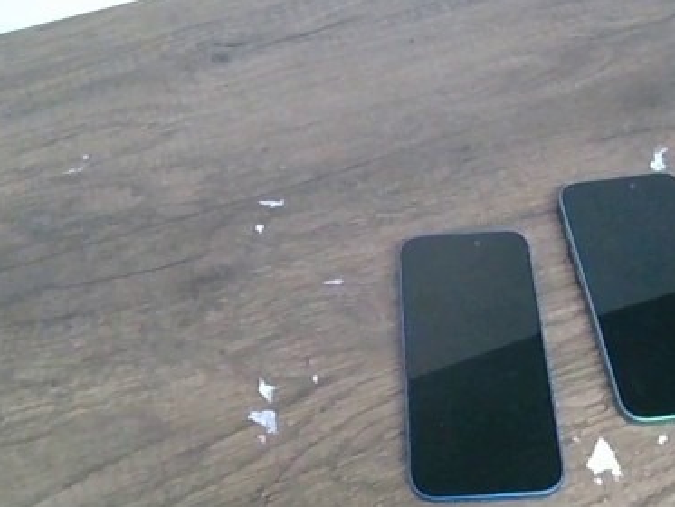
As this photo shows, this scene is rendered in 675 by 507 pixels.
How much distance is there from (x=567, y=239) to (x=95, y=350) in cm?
26.5

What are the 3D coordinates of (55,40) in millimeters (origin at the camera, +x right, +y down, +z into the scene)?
(-209, -157, 554)

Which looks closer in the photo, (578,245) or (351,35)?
(578,245)

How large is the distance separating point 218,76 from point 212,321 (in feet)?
0.65

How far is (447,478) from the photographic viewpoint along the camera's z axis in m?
0.32

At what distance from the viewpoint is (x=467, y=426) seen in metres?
0.33

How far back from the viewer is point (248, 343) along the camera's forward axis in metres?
0.38

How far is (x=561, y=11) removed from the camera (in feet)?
1.69

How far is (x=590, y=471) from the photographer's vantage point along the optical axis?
12.43 inches

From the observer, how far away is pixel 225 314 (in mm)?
391

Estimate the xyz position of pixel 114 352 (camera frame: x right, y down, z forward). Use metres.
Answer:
(-0.119, 0.053, 0.384)

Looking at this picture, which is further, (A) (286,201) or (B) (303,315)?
(A) (286,201)

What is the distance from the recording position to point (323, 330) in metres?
0.38

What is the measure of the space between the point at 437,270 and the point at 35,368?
0.22 metres

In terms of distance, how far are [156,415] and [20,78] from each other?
0.986ft

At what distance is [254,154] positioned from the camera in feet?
1.51

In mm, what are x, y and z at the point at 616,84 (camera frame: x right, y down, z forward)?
(183, -110, 464)

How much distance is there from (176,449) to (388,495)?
107mm

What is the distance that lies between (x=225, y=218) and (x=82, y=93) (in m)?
0.17

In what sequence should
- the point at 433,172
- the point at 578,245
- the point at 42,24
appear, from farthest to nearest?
the point at 42,24
the point at 433,172
the point at 578,245

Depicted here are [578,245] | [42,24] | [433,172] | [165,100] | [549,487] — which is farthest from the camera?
[42,24]

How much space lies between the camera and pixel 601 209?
0.39 m

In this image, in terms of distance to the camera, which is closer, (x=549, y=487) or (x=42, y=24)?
(x=549, y=487)
